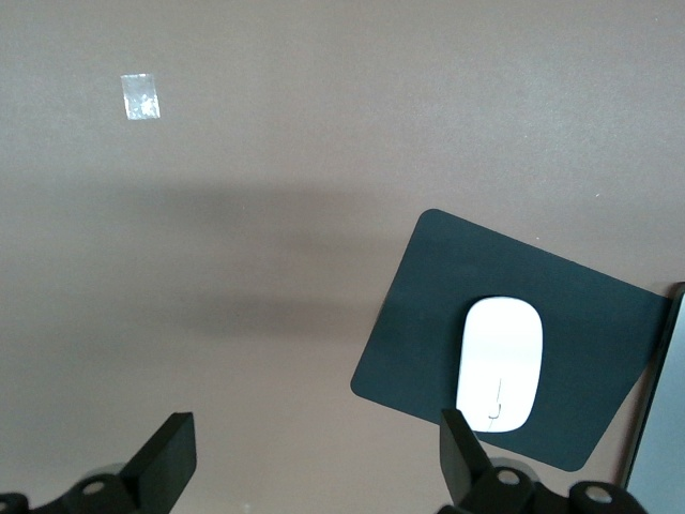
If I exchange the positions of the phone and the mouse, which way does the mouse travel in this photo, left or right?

right

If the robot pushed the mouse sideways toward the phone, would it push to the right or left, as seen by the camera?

right

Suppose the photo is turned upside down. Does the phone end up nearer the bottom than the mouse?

no

